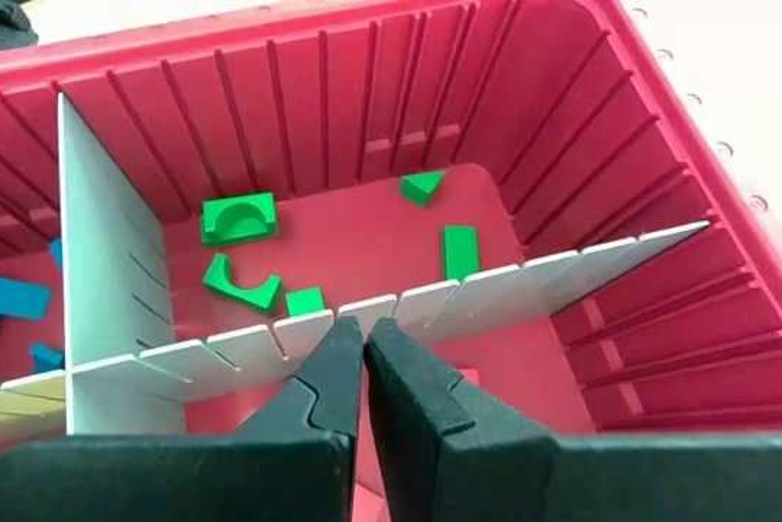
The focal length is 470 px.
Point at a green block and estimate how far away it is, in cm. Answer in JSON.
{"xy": [239, 218], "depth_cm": 33.2}
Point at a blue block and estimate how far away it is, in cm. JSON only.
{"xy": [12, 297], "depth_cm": 30.7}
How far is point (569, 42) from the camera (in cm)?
25.0
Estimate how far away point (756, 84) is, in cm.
45.7
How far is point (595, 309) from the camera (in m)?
0.274
